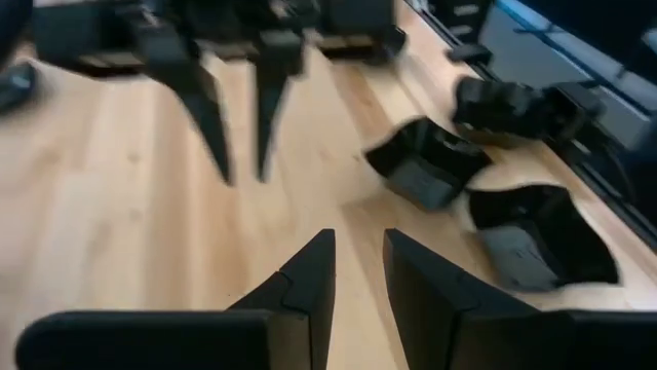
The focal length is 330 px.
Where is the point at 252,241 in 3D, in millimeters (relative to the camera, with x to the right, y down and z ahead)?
(-67, 45, 282)

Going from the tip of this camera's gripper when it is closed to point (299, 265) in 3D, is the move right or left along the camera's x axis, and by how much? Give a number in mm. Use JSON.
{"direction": "left", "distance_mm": 17}

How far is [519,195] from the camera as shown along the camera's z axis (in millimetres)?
272

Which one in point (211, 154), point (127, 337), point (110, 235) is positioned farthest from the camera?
point (110, 235)

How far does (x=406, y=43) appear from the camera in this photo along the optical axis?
0.43 m

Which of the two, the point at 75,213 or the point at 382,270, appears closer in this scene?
the point at 382,270

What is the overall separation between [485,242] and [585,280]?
0.07 m

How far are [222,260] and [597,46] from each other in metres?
2.57

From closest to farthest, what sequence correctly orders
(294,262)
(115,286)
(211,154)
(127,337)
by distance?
(127,337)
(294,262)
(211,154)
(115,286)

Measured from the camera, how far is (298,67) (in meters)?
0.20

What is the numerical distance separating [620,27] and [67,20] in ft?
8.38

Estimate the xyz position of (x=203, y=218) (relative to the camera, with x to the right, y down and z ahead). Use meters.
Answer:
(-0.114, 0.027, 0.298)

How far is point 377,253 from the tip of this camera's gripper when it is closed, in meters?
0.17

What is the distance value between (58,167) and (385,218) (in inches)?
13.33

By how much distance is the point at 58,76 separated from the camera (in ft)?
1.46

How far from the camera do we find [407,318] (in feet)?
0.27

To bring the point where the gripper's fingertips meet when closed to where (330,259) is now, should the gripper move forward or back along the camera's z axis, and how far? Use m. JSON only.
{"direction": "back", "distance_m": 0.027}

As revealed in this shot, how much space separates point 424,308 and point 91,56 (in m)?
0.19

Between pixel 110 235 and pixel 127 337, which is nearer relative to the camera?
pixel 127 337

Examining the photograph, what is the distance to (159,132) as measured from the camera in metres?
0.37

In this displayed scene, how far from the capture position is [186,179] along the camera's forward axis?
32.7 centimetres

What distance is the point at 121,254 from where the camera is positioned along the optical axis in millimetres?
277

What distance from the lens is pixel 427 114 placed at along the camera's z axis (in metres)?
0.38

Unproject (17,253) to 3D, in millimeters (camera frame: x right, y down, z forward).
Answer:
(-265, 55, 279)

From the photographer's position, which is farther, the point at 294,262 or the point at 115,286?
the point at 115,286

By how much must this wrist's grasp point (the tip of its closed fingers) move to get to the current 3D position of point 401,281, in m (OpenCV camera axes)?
(0.008, 0.005, -0.023)

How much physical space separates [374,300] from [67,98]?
0.45m
